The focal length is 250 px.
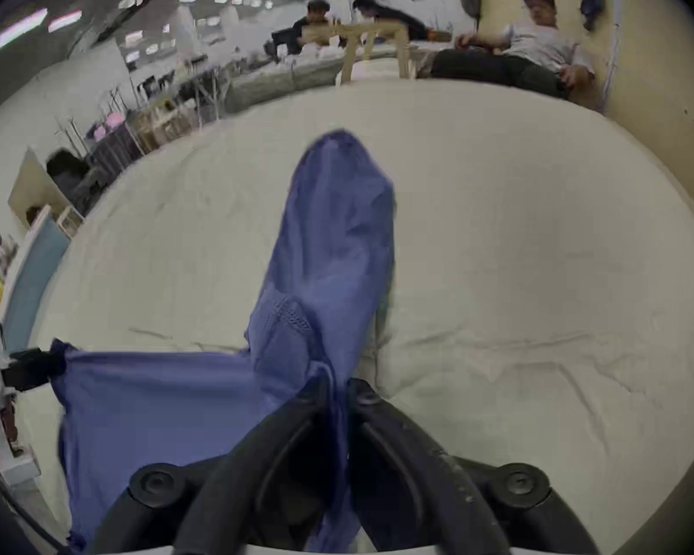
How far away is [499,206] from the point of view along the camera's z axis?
229mm

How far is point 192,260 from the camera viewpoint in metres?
0.267

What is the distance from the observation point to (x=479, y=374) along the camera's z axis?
0.149 m

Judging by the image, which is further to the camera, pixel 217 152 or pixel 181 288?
pixel 217 152

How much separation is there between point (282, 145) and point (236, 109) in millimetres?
1529

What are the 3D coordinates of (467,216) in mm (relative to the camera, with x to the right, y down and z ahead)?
(124, -62, 228)

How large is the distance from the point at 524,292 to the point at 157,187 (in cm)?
69.3

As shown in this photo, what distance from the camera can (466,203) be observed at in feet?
0.781

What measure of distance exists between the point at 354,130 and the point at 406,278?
310 millimetres

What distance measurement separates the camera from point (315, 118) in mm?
445

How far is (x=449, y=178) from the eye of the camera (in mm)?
265

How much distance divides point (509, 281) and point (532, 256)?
43 mm

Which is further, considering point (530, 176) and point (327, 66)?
point (327, 66)

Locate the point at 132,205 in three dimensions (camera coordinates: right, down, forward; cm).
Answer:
(-52.5, -17.7, 43.6)

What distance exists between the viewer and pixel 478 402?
0.139 metres

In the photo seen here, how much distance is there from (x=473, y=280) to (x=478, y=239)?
1.84 inches

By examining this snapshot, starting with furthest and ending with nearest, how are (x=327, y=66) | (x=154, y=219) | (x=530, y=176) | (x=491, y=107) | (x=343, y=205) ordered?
(x=327, y=66)
(x=491, y=107)
(x=154, y=219)
(x=530, y=176)
(x=343, y=205)

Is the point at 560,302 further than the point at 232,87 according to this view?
No

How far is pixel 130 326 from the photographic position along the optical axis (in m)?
0.230

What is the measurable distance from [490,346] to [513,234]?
0.120 m

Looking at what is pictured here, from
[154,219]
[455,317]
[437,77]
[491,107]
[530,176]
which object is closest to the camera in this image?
[455,317]

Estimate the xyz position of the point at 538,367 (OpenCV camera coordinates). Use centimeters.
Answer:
(14.2, 6.7, 13.9)

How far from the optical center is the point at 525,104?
41.1 cm
